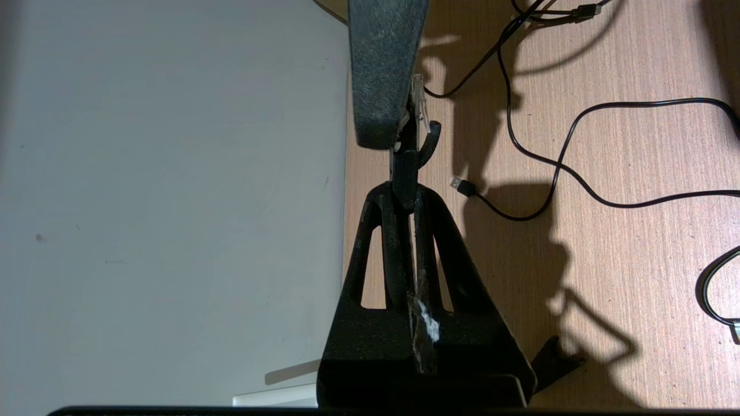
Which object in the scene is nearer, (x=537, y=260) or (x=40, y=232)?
(x=40, y=232)

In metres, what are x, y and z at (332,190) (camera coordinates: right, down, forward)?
(-0.057, -0.034, 0.565)

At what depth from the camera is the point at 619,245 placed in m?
0.334

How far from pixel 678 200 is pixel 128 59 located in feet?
1.664

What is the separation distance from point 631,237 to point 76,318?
0.475 meters

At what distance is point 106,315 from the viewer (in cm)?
32.3

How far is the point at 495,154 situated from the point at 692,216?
0.181m

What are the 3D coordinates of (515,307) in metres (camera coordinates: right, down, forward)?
(0.148, 0.097, 0.386)

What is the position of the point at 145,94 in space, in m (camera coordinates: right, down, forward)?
(-0.221, -0.116, 0.369)

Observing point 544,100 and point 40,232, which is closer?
point 40,232

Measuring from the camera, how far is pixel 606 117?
1.148 feet

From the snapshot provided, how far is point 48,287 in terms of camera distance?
0.296 m

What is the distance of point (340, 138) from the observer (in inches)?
23.33

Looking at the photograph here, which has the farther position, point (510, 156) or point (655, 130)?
point (510, 156)

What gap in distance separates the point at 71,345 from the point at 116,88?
0.747 ft

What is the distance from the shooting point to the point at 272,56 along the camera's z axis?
1.641 feet

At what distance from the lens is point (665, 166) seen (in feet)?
1.045

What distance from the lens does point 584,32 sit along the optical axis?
0.369 metres

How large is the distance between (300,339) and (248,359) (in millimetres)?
78

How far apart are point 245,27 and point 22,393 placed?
0.425 m

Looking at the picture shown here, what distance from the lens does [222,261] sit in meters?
0.415
